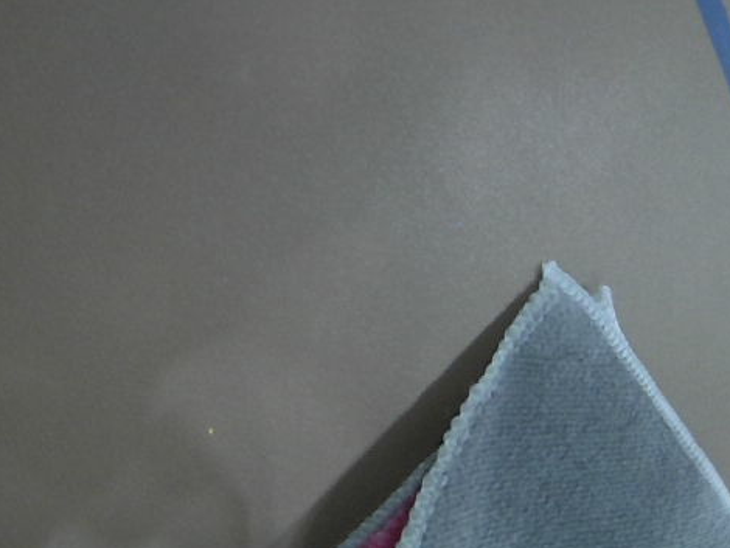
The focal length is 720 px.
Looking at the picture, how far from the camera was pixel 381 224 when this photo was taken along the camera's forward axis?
0.18 metres

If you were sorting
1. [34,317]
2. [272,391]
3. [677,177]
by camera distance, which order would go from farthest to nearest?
[677,177], [272,391], [34,317]

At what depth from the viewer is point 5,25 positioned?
13.3 cm

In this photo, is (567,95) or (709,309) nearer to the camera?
(567,95)

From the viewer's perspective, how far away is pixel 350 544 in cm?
18.1

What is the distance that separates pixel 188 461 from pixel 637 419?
137 mm

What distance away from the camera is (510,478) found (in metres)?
0.20

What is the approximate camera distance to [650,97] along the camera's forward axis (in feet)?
0.70

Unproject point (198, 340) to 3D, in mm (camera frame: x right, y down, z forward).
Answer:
(-37, 15, 159)

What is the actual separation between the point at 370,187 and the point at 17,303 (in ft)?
0.27

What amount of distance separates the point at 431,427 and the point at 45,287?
4.03 inches

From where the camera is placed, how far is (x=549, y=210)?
202mm

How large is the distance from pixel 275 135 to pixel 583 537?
0.485 feet

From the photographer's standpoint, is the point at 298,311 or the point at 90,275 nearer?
the point at 90,275

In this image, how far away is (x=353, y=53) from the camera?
16.7 cm

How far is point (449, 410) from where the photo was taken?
194mm

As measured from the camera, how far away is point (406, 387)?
18.7 centimetres

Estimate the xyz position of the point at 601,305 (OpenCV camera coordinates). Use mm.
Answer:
(69, 9, 213)

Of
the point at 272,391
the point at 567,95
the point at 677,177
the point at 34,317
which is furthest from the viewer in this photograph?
the point at 677,177

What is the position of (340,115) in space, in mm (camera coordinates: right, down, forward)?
(-6, -37, 168)

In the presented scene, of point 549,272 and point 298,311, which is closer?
point 298,311

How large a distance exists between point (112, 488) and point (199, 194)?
6.6 cm

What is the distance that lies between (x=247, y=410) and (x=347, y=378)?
1.02 inches
